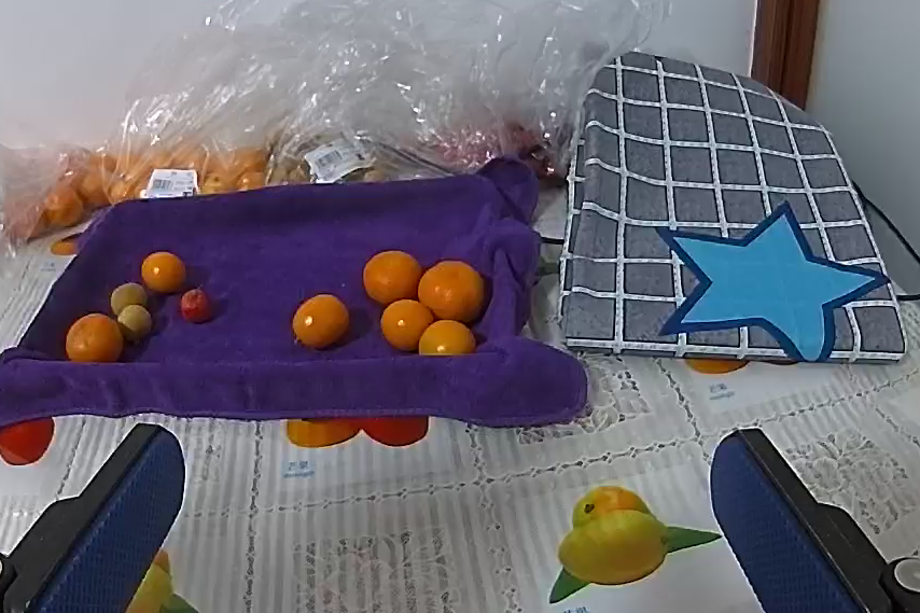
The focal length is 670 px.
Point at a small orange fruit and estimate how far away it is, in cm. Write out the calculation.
Position in the image: (449, 288)
Edges: (418, 285), (484, 296)
Span in the image = sqrt((484 - 418)^2 + (296 - 285)^2) = 67 px
True span: about 4.2 cm
Distance = focal length * true span / span in the image = 670 * 4.2 / 67 = 42.0 cm
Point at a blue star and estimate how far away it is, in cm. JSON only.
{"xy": [767, 278], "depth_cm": 41.4}
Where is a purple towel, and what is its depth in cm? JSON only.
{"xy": [264, 249], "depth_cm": 51.8}
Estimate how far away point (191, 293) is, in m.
0.446
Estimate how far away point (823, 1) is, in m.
0.596
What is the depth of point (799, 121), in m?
0.533
